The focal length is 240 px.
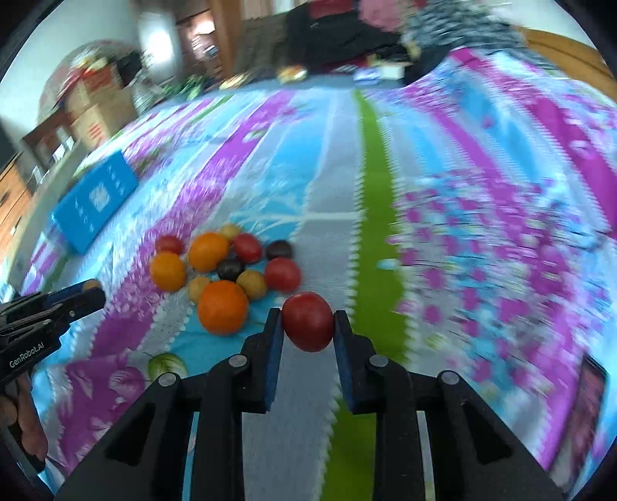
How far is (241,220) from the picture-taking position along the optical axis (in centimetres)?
24.9

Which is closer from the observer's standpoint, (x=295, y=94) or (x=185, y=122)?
(x=185, y=122)

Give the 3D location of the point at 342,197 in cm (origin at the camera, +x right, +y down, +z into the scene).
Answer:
(3.9, -6.6, 25.8)

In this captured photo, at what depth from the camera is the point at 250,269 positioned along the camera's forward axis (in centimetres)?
19.2

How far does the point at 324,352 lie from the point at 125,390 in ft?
0.576

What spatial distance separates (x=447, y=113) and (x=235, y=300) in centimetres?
65.3

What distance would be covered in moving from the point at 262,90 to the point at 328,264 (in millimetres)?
775

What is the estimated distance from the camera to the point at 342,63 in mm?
1010

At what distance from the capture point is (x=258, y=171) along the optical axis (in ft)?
1.022

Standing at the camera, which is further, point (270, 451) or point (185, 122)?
point (185, 122)

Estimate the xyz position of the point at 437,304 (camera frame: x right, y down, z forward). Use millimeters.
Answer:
(103, 38, 166)

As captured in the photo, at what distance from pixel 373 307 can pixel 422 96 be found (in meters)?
0.716

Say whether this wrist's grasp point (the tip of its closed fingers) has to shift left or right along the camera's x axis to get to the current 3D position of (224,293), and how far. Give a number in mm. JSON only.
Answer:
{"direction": "left", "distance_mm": 60}

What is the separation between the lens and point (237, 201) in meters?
0.273

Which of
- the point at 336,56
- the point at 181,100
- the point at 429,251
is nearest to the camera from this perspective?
the point at 429,251

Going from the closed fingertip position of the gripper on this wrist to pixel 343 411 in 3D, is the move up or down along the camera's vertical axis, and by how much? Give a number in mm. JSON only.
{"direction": "down", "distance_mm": 62}

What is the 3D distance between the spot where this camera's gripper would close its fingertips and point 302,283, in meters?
0.067

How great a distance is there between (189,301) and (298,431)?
0.141m

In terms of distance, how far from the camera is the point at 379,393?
0.066 metres

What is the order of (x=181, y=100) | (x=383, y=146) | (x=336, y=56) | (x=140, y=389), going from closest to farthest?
(x=140, y=389)
(x=383, y=146)
(x=181, y=100)
(x=336, y=56)

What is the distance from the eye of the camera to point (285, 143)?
360 millimetres

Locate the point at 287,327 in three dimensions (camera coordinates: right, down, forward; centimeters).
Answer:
(-1.0, 3.5, 11.3)

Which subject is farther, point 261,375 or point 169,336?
point 169,336

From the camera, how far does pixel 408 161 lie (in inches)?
11.76

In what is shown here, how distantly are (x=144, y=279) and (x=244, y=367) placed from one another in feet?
0.667

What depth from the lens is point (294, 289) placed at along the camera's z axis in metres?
0.187

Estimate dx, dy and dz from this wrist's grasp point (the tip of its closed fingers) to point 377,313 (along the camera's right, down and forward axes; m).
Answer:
(0.051, 0.006, 0.040)
